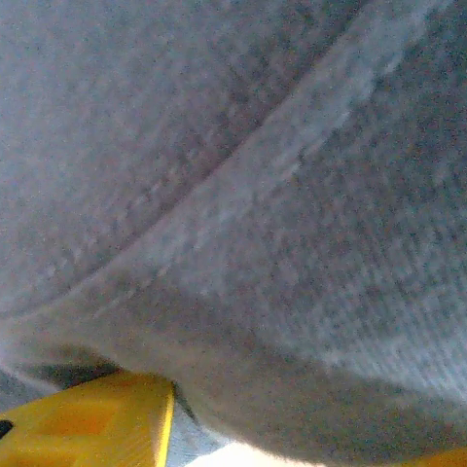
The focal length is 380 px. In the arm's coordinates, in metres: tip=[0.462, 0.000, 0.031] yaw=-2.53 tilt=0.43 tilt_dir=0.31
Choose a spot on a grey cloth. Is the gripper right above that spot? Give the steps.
Grey cloth: pixel (279, 206)
Where the gripper would land: (245, 378)
Offset right in the image ≈ 0.016 m
Offset up in the image ≈ 0.050 m
Image right, in the arm's axes = (cos(yaw), sin(yaw)) = (cos(-2.53), sin(-2.53)) = (-0.819, -0.574)
Image up, in the arm's axes = (-sin(yaw), cos(yaw)) = (0.574, -0.819)
Move = offset right × image right + offset up × image up = 0.016 × (-0.819, -0.574) + 0.050 × (0.574, -0.819) = (0.016, -0.050) m
New position = tip + move = (0.462, 0.000) + (0.016, -0.050) = (0.478, -0.050) m
Distance to move = √(0.016² + (-0.050)²) = 0.052 m
Lined up (within 0.02 m)? 0.052 ≥ 0.02, so no
